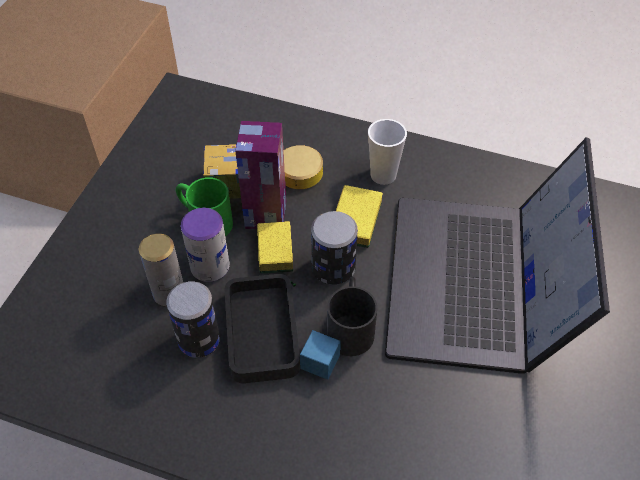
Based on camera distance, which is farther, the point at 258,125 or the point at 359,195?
the point at 359,195

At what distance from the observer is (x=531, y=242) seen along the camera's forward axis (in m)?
1.30

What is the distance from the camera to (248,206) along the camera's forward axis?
4.343ft

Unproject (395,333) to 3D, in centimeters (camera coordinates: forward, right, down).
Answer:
(123.2, 11.9, 14.7)

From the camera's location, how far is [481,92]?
2.92 metres

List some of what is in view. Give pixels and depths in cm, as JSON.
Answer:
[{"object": "block", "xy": [320, 354], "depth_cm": 117.1}, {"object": "sponge", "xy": [275, 247], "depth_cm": 131.2}]

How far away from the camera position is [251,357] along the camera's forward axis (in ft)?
3.99

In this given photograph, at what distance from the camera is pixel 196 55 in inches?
120.25

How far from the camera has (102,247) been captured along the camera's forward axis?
1350 mm

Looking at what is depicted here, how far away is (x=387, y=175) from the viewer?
55.61 inches

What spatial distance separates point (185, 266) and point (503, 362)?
544mm

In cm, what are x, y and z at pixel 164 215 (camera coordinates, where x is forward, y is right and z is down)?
(139.3, -27.7, -4.4)

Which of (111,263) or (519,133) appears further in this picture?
(519,133)

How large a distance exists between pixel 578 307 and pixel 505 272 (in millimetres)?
212

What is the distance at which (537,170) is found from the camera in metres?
1.46

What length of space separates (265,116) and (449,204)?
1.353 feet

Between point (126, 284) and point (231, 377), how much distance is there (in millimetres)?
254

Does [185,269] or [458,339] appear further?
[185,269]
